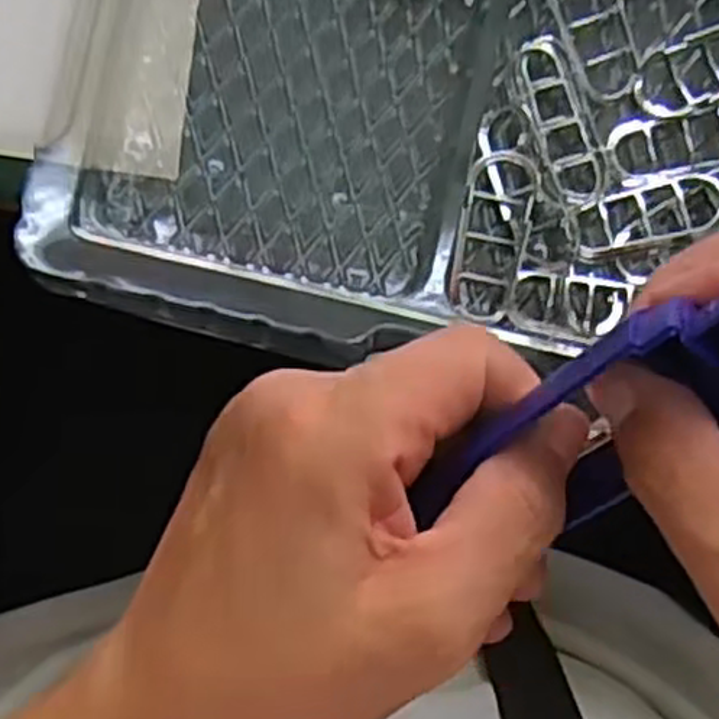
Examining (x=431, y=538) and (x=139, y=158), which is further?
(x=139, y=158)

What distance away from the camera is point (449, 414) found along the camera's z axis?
0.232 metres

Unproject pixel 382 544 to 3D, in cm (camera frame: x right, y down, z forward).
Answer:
(0.5, 4.1, 22.2)

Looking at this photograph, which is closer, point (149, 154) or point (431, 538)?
point (431, 538)

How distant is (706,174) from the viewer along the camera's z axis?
0.317 meters

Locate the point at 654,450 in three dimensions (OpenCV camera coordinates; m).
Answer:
(0.065, 0.020, 0.216)

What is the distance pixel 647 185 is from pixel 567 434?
4.60 inches

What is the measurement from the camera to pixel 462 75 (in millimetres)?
318

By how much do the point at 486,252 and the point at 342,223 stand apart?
0.154ft

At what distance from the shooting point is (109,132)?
307mm

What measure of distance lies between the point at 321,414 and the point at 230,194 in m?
0.119

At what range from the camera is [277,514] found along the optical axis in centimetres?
21.5

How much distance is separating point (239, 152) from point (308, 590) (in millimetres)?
155

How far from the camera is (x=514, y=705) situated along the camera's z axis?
1.098 feet

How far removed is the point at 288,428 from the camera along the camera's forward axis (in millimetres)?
217

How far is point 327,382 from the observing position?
0.227m

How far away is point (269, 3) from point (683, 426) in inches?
7.38

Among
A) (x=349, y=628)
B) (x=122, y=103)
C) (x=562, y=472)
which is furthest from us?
(x=122, y=103)

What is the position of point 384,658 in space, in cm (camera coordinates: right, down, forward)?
(0.5, 6.5, 21.3)

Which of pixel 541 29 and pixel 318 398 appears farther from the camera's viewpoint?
pixel 541 29

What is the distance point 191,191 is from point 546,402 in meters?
0.141

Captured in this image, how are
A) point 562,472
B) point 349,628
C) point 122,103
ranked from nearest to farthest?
point 349,628, point 562,472, point 122,103

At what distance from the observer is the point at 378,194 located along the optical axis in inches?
12.47
